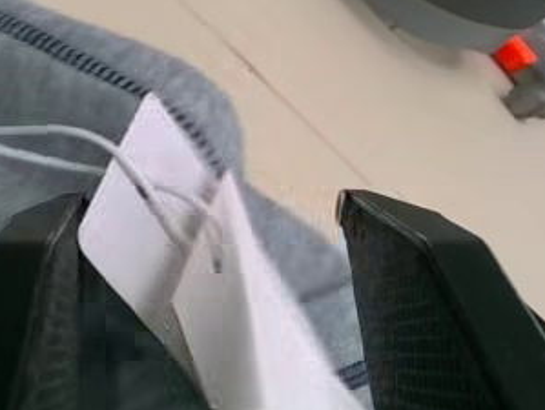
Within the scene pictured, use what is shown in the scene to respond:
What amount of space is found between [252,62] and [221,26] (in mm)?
21

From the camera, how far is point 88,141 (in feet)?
0.36

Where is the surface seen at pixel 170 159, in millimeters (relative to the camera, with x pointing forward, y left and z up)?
(113, 16, 7)

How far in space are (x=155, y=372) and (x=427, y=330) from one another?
0.125ft

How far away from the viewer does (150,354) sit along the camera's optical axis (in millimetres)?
97

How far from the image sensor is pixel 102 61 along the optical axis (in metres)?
0.12

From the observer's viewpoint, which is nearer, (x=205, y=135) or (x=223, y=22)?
(x=205, y=135)

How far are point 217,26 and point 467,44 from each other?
16.4cm

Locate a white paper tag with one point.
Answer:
(221,321)

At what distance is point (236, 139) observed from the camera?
13.1cm

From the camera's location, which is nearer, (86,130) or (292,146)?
(86,130)

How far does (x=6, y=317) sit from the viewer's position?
6.7cm

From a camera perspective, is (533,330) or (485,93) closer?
(533,330)

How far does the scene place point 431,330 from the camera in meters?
0.08

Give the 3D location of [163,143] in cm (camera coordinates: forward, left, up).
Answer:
(11.3, 1.7, 1.0)

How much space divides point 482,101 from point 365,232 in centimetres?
38.2

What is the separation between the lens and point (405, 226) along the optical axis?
0.282ft

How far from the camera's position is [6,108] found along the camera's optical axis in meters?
0.12
